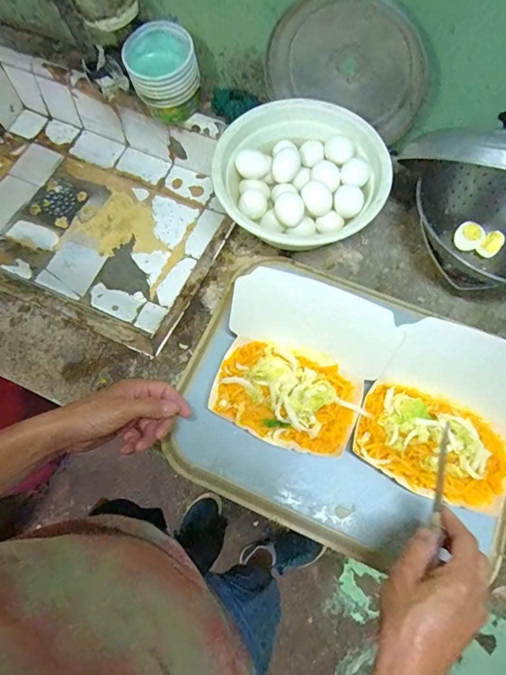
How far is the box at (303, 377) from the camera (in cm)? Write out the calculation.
Opposite edges: (221, 361), (366, 415)
Physical size ≈ 18.6 cm
Apparent size = sqrt((366 - 221)^2 + (415 - 361)^2) = 155 px
Focal length ≈ 390 px
Depth = focal length * physical size / apparent size = 390 * 18.6 / 155 = 46.8 cm
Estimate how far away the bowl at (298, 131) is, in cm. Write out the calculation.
Opposite edges: (211, 174), (393, 174)
Physical size ≈ 28.6 cm
Apparent size = 393 - 211 = 182 px
Depth = focal length * physical size / apparent size = 390 * 28.6 / 182 = 61.3 cm
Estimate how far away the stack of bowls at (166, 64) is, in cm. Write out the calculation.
Opposite edges: (161, 20), (161, 108)
Physical size ≈ 14.9 cm
Apparent size = 108 - 20 = 88 px
Depth = focal length * physical size / apparent size = 390 * 14.9 / 88 = 66.0 cm
